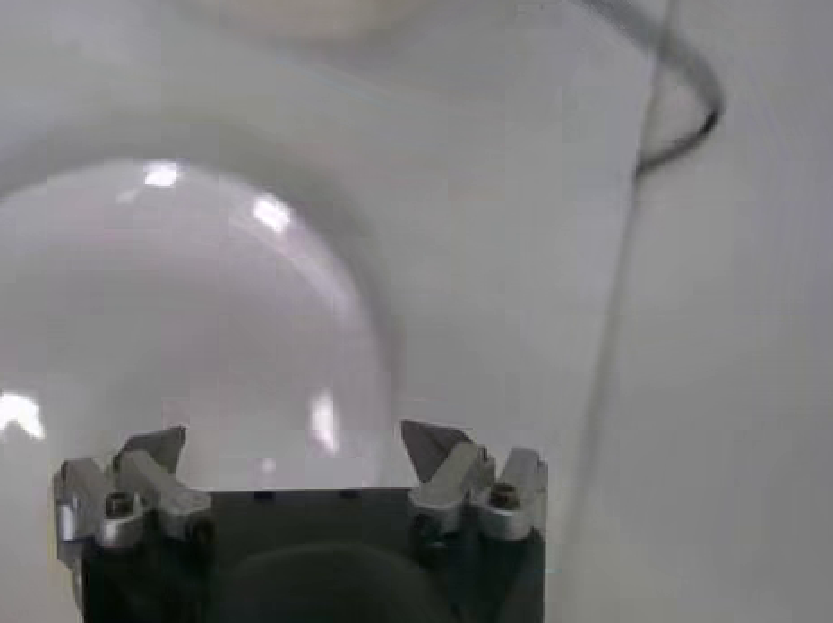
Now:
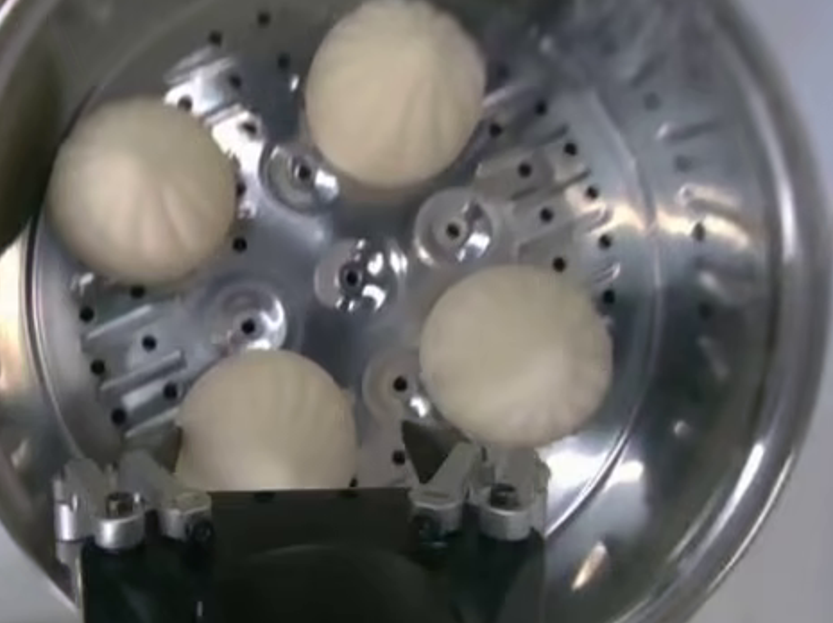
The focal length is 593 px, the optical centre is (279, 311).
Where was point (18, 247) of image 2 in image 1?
out of view
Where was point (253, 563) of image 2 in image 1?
on the gripper
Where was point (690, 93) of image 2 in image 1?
out of view
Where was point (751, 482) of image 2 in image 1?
out of view
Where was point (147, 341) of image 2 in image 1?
out of view
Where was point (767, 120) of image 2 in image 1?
out of view
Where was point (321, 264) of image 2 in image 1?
out of view
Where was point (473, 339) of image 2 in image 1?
out of view
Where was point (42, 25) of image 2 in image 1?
out of view
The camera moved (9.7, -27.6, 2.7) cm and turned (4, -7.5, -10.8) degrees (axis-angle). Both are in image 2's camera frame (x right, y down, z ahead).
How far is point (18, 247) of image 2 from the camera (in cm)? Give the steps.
In image 1: out of view, so can't triangulate
Depth ≈ 23.7 cm
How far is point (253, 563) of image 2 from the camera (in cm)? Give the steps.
In image 1: it moves with the camera, so can't triangulate
Depth ≈ 12.8 cm
